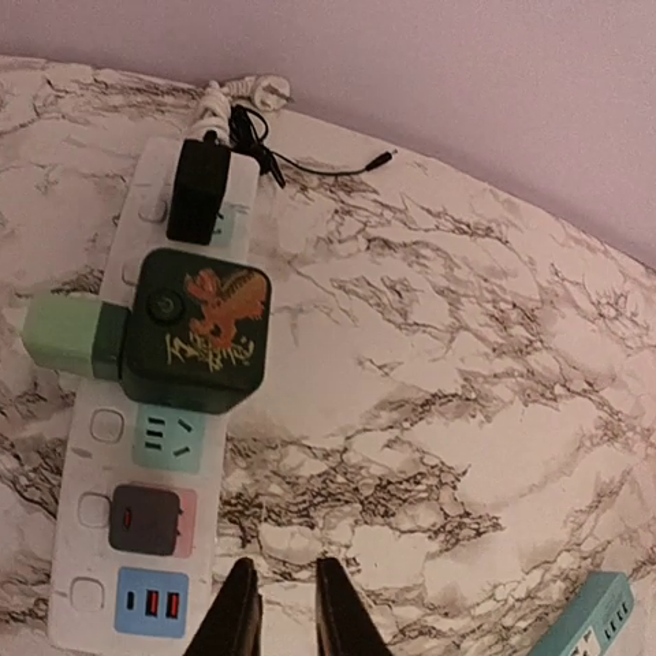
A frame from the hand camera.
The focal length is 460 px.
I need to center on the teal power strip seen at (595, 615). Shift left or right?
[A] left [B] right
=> [B]
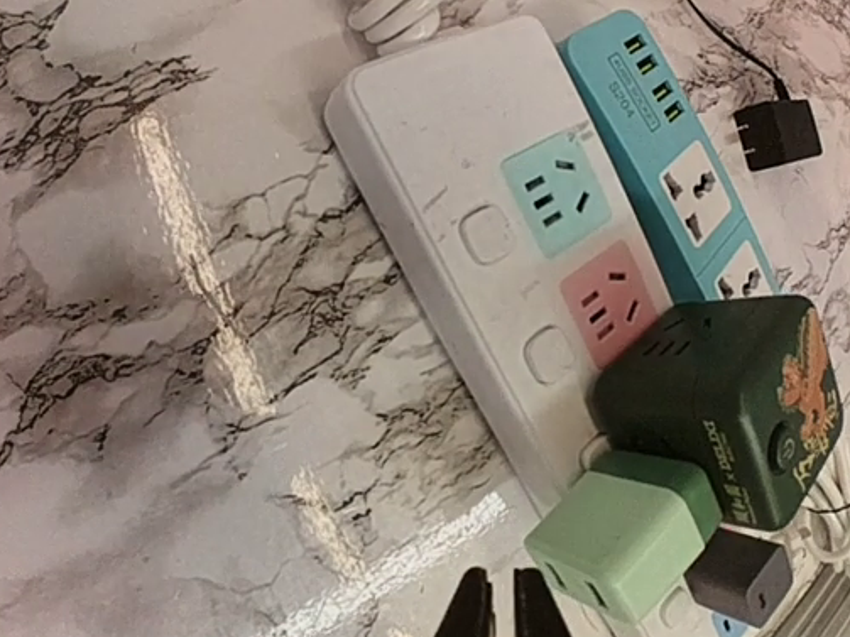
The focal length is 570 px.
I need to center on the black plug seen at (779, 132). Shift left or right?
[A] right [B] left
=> [A]
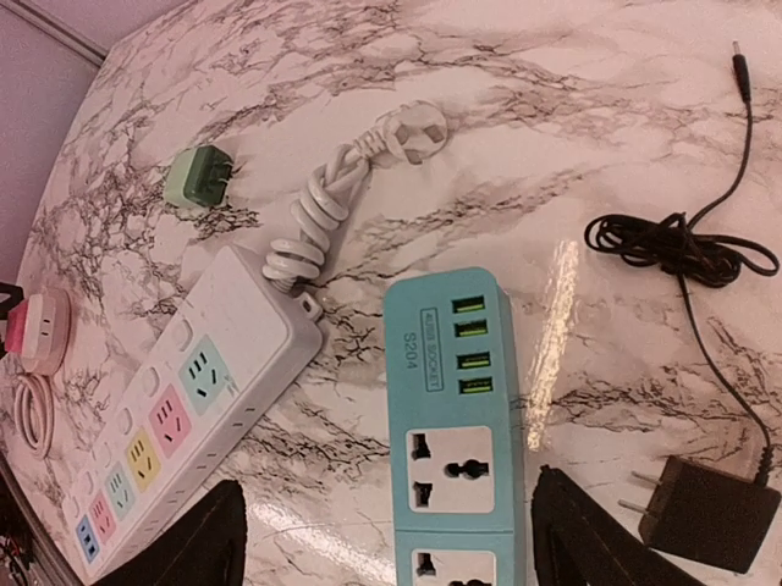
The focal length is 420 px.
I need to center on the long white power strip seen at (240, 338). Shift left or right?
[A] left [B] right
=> [A]
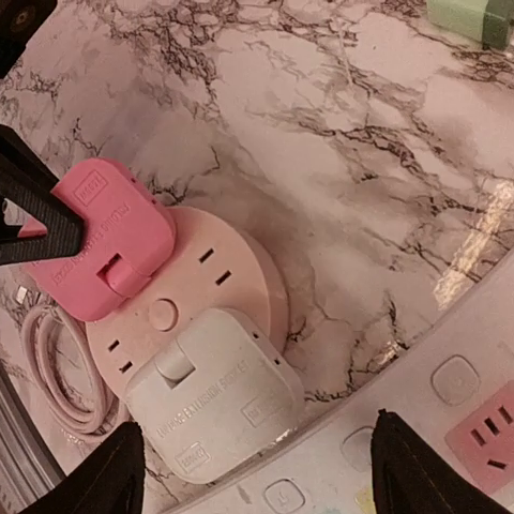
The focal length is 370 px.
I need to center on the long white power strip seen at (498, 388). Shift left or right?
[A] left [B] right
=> [B]
